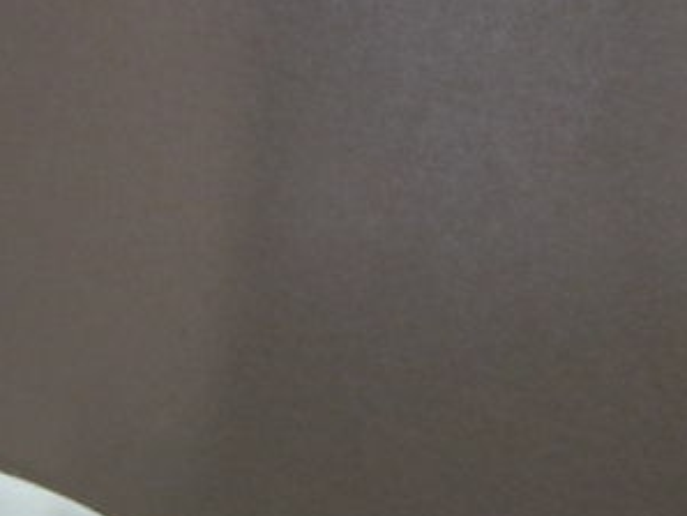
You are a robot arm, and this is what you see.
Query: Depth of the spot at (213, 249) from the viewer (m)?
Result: Close to 0.195 m.
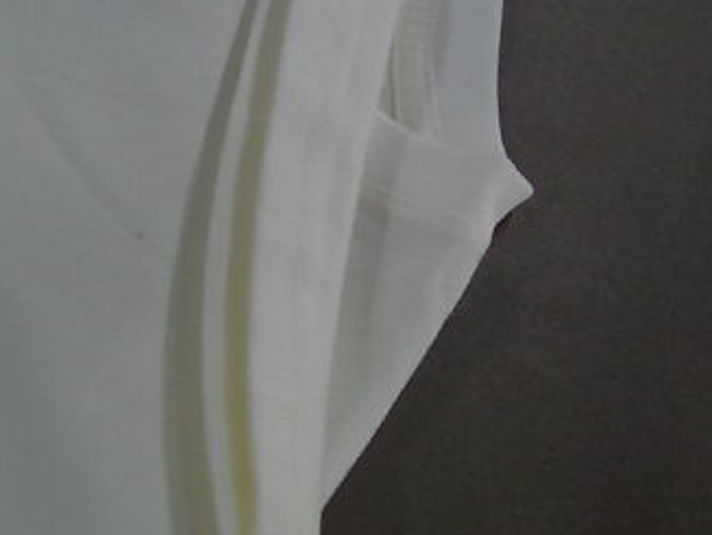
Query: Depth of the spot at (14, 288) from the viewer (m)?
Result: Close to 0.215 m.
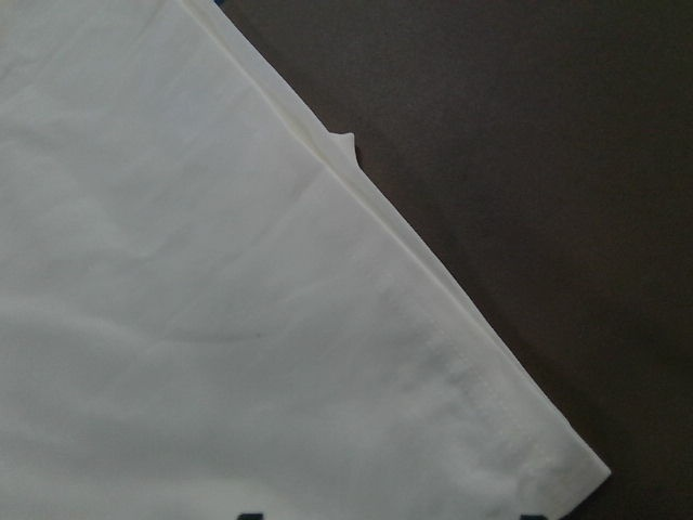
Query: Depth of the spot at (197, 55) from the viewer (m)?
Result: Close to 0.276 m.
